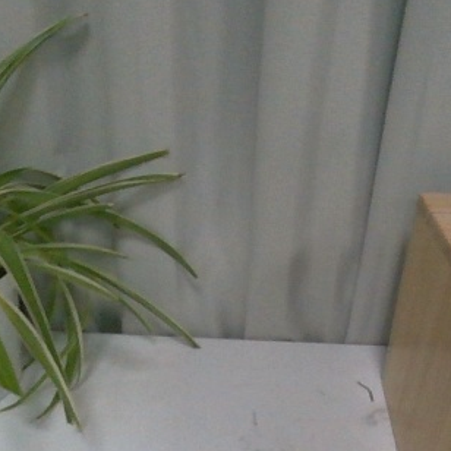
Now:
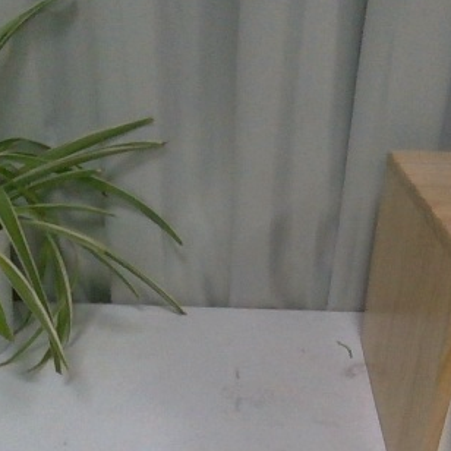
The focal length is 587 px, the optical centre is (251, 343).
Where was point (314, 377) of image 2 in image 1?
[334, 423]
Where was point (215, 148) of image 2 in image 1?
[234, 180]
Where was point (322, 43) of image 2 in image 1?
[351, 75]
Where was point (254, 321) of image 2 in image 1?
[270, 355]
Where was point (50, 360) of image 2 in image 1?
[59, 404]
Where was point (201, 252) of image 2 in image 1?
[216, 284]
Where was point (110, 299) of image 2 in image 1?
[121, 329]
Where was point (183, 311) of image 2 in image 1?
[197, 343]
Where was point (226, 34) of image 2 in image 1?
[248, 63]
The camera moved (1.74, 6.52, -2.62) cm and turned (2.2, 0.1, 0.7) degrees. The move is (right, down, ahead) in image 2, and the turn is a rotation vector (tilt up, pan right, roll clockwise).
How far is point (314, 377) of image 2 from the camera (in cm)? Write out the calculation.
Match in image 1: (334, 423)
Lens distortion: small
Without the rotation = (334, 423) rotated by (-2.2, -0.1, -0.7) degrees = (335, 445)
Shift in y = 445 − 377 = 68 px
Pixels from centre = 445 − 343 = 102 px
Depth = (focal length × move down − pixels from centre × move ahead) / shift = (587 × 6.52 − 102 × (-2.62)) / 68 = (3827.24 − (-267.24)) / 68 = 4094.48 / 68 = 60.2 cm
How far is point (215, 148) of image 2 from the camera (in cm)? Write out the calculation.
Match in image 1: (234, 180)
Lens distortion: small
Without the rotation = (234, 180) rotated by (-2.2, -0.1, -0.7) degrees = (231, 204)
Shift in y = 204 − 148 = 56 px
Pixels from centre = 204 − 343 = -139 px
Depth = (focal length × move down − pixels from centre × move ahead) / shift = (587 × 6.52 − (-139) × (-2.62)) / 56 = (3827.24 − 364.18) / 56 = 3463.06 / 56 = 61.8 cm
